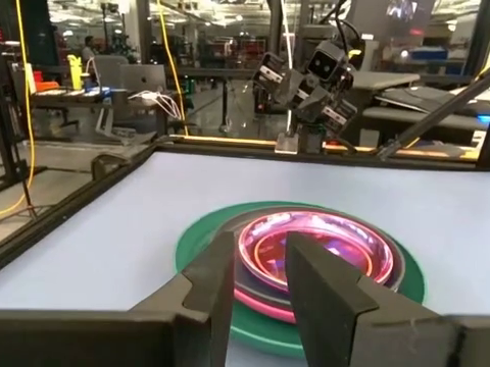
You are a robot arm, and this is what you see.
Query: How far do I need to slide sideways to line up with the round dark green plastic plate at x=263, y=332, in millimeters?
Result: Close to 18 mm right.
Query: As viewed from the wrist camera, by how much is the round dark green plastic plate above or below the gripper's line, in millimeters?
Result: Shift 139 mm down to line up.
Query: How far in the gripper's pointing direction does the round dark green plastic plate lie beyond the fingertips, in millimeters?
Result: Looks like 105 mm.
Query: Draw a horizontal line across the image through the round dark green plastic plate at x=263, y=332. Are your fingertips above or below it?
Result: In the image, the fingertips are above the round dark green plastic plate at x=263, y=332.
